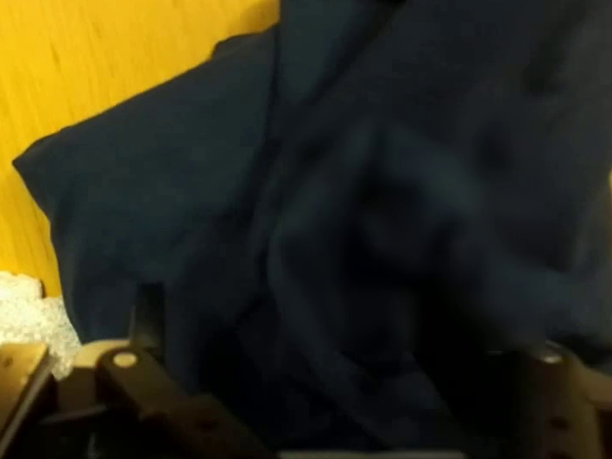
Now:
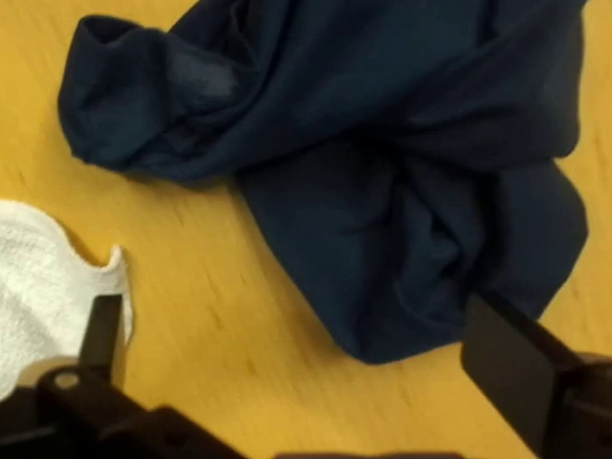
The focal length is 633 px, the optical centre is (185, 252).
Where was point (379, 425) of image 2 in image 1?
out of view
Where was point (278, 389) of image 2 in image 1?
out of view
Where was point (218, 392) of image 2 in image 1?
out of view
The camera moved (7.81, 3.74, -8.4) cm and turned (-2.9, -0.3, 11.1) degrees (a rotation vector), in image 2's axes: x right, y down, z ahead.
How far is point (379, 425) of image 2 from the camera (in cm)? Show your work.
In image 1: out of view, so can't triangulate
Estimated depth: about 37.5 cm
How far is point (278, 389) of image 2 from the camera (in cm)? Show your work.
In image 1: out of view, so can't triangulate
Estimated depth: about 37.0 cm
